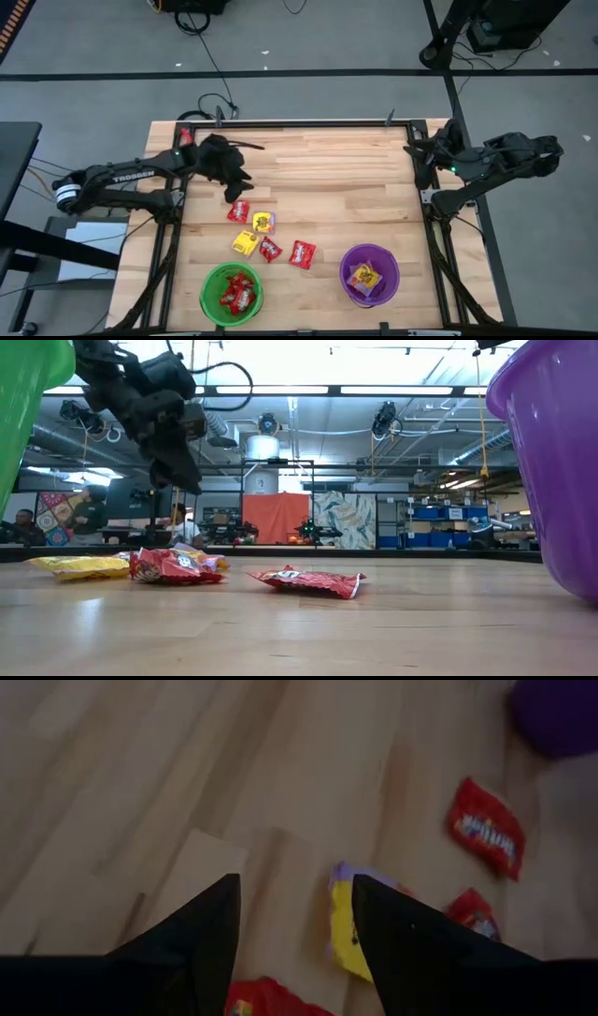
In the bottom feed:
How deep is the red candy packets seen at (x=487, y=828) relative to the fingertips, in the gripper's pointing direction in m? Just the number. 0.187
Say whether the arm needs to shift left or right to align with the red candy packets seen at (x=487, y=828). right
